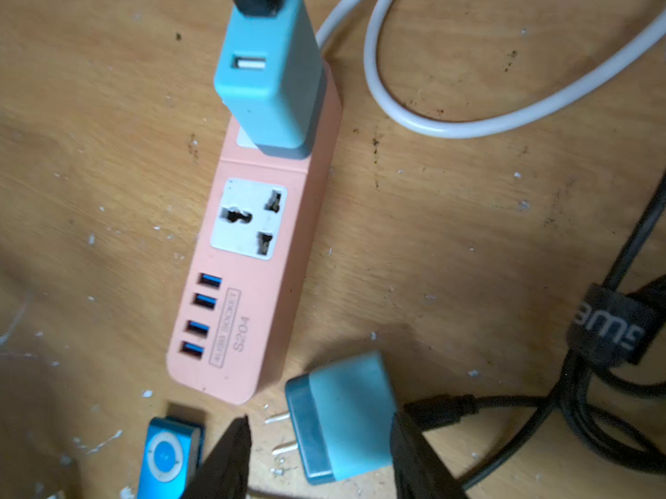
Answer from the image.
**Which direction on screen, down or up, brings the loose teal charger at column 342, row 413 to the pink power strip at column 262, row 291? Return JSON.**
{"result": "up"}

**Horizontally in the image, which side of the loose teal charger at column 342, row 413 is the gripper on? Return JSON.**
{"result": "left"}

**Should the robot shift its gripper right or left to make more space between the gripper and the pink power strip at column 262, row 291? Return JSON.**
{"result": "right"}

